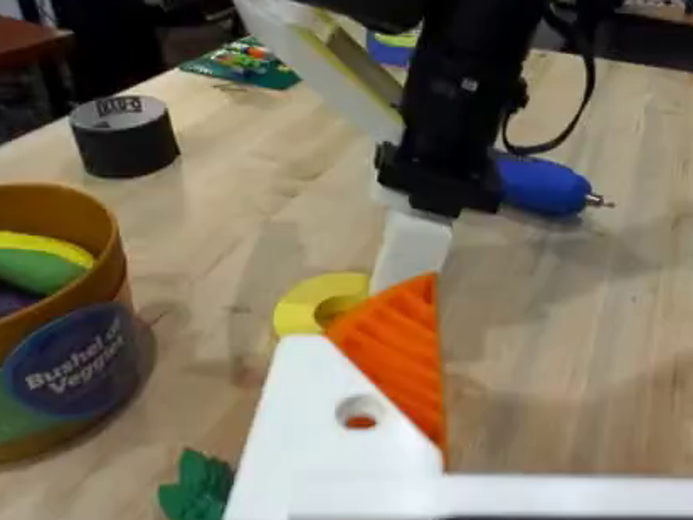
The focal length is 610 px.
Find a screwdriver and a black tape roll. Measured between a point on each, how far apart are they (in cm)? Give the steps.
Screwdriver: pixel (549, 191), depth ~ 52.0 cm
Black tape roll: pixel (123, 128), depth ~ 54.8 cm
Difference in the image plane ~ 38.0 cm
Depth difference = 54.8 - 52.0 = 2.8 cm
Total distance = sqrt(difference in the image plane**2 + depth difference**2) = sqrt(38.0**2 + 2.8**2) = 38.1 cm
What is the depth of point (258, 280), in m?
0.46
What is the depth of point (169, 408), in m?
0.35
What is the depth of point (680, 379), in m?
0.39
